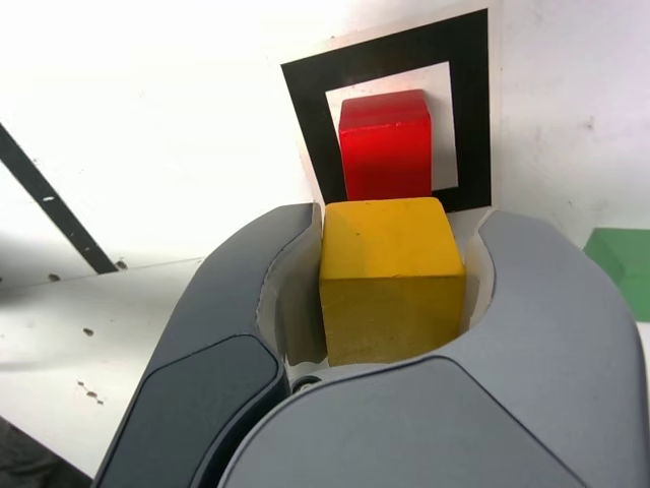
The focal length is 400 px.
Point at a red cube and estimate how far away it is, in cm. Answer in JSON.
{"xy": [386, 144], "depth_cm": 17.5}
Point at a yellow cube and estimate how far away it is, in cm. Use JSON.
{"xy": [388, 276], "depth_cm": 10.5}
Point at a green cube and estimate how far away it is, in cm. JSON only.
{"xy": [622, 259], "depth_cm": 21.6}
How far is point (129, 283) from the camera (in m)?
0.306
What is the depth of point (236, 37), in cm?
18.9
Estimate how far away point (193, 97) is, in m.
0.209
